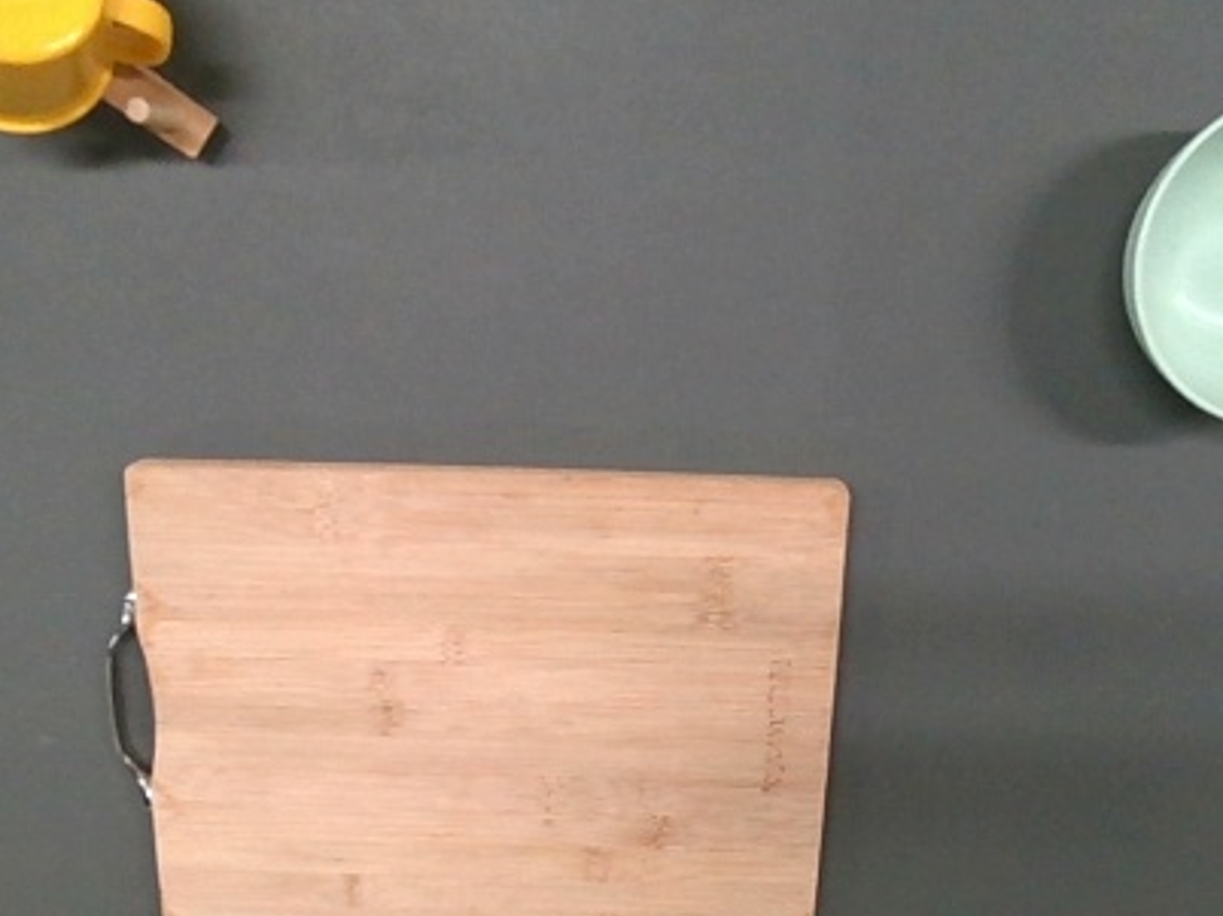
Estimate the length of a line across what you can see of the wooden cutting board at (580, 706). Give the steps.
Actual size ≈ 32.3 cm
Edges: (153, 694), (828, 713)
Apparent size = √((828 - 153)² + (713 - 694)²) = 675 px
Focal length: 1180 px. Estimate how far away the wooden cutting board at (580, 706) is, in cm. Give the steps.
Depth = focal length · actual size / apparent size = 1180 · 32.3 / 675 = 56.5 cm
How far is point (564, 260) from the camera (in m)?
0.522
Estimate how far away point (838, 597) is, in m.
0.548
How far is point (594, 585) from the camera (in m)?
0.548
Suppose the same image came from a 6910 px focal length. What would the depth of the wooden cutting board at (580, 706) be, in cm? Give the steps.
Depth = focal length · actual size / apparent size = 6910 · 32.3 / 675 = 330.7 cm
